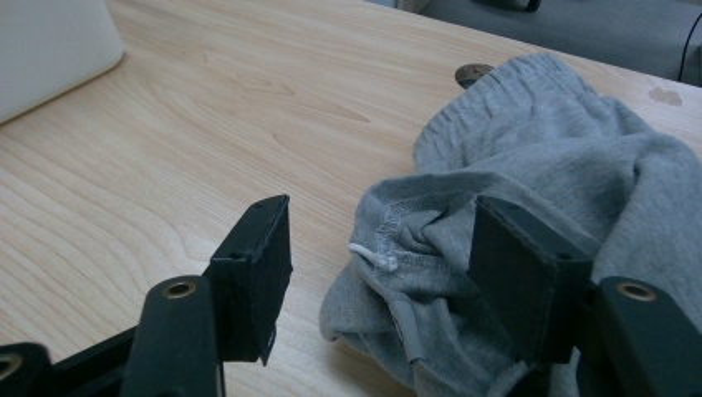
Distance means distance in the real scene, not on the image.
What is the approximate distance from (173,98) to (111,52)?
0.08 meters

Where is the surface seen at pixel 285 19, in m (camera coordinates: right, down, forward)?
(-0.070, -0.194, 0.388)

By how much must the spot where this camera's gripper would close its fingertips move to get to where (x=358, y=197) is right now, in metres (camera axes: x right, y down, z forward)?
(-0.003, -0.007, 0.127)

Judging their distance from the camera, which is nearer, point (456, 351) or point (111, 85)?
point (456, 351)

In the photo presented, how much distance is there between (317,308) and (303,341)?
0.02 metres

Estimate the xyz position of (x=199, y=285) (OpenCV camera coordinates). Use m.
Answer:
(-0.028, 0.016, 0.067)

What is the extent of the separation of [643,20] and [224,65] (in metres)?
2.02

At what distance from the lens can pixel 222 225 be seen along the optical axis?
224 mm

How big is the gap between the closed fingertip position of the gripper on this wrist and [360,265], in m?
0.03

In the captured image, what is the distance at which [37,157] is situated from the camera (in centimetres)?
25.9

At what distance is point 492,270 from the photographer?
8.7 centimetres

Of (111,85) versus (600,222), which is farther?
(111,85)

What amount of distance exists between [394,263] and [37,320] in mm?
191

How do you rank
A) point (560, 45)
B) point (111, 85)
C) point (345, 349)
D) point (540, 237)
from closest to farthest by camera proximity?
point (540, 237) → point (345, 349) → point (111, 85) → point (560, 45)

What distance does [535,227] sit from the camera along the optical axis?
3.13 inches

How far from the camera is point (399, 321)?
0.12 meters

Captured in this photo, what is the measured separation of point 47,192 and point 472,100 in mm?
279

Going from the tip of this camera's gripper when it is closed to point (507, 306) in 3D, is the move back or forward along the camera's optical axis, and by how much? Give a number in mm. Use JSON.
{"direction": "back", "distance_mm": 31}

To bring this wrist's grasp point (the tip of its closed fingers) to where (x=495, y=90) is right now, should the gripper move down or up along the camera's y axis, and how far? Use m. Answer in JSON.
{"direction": "up", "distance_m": 0.065}

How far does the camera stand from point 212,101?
29.9 centimetres

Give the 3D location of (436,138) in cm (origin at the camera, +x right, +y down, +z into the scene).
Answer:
(4.9, -3.4, 20.6)

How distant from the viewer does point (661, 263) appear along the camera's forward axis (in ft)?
0.32

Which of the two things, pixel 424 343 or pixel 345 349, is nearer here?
pixel 424 343

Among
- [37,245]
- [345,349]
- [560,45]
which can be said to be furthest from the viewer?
[560,45]

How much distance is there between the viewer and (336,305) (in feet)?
0.47

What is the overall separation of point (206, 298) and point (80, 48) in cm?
33.1

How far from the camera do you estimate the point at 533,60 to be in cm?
19.8
